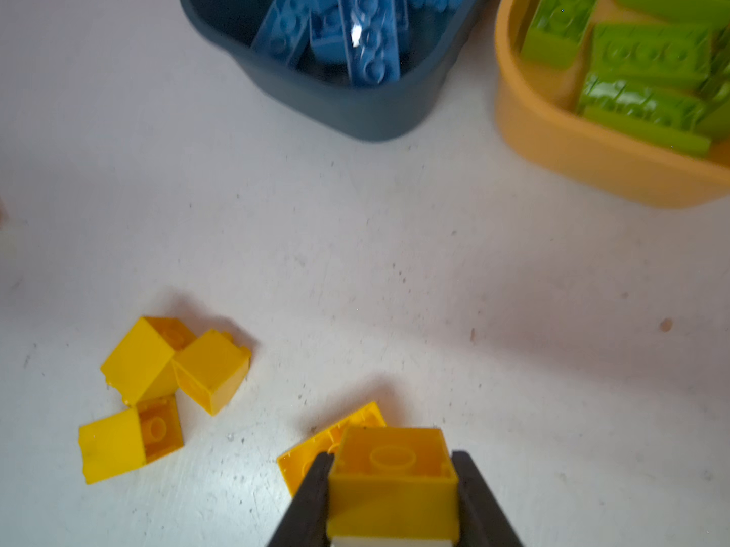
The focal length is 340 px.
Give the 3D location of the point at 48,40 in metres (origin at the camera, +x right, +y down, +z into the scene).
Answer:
(-0.260, -0.181, 0.299)

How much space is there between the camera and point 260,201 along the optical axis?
242mm

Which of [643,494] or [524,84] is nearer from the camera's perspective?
[524,84]

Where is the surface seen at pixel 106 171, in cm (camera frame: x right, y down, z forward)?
(-19.3, -7.2, 26.9)

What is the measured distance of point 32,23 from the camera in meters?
0.30

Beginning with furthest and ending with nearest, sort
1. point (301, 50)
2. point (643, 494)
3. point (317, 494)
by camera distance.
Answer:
point (301, 50) → point (643, 494) → point (317, 494)

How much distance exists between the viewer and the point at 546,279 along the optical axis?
0.20 m

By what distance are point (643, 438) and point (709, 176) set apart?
0.438 ft

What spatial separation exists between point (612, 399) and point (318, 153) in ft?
0.77

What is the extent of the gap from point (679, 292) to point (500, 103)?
0.15 metres

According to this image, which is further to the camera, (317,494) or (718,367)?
(718,367)

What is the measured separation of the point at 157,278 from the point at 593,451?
0.30m

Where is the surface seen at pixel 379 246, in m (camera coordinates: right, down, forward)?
(0.010, -0.016, 0.223)

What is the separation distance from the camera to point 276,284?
0.759 feet

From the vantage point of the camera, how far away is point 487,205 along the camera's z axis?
8.43 inches

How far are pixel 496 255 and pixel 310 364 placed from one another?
0.13 m

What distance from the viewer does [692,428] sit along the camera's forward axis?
0.18 metres

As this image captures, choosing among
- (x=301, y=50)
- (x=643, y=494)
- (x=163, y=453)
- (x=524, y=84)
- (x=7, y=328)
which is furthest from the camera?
(x=7, y=328)

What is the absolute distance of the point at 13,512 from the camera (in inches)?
9.52

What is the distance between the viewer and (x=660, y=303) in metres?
0.19

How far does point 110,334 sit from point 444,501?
26.0cm

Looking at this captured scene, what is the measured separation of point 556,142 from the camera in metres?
0.17

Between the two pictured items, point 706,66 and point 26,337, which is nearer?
point 706,66
